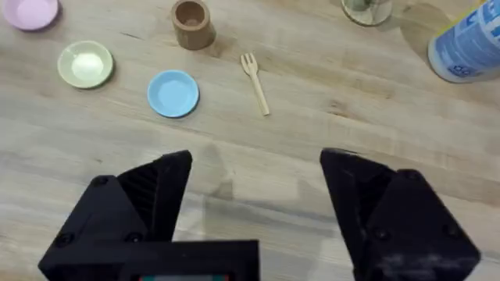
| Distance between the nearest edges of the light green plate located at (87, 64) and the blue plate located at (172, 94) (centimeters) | 6 cm |
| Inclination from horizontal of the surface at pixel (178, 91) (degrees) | 2 degrees |
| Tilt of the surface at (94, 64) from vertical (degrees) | 89 degrees |
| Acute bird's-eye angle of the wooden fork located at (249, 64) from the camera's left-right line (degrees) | 68 degrees |
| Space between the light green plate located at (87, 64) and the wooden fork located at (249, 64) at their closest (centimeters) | 20 cm |
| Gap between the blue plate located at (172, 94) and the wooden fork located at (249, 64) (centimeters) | 8 cm |
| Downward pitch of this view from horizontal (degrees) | 76 degrees |
